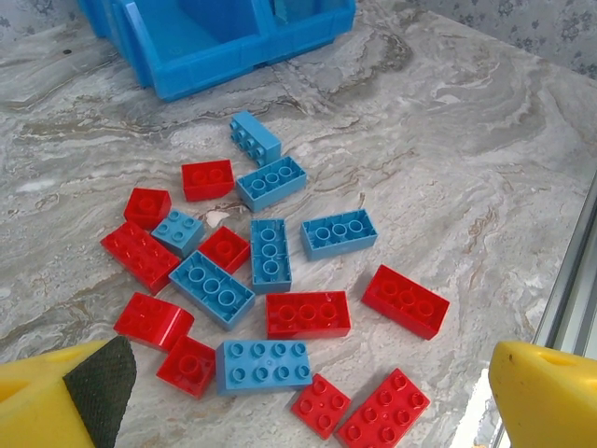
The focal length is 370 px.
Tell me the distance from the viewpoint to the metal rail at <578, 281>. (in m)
0.354 meters
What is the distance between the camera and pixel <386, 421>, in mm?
248 millimeters
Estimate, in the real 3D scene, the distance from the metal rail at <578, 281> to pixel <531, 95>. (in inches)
12.1 inches
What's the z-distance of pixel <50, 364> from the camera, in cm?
7.5 centimeters
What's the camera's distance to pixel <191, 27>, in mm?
540 millimeters
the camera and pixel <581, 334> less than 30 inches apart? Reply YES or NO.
YES
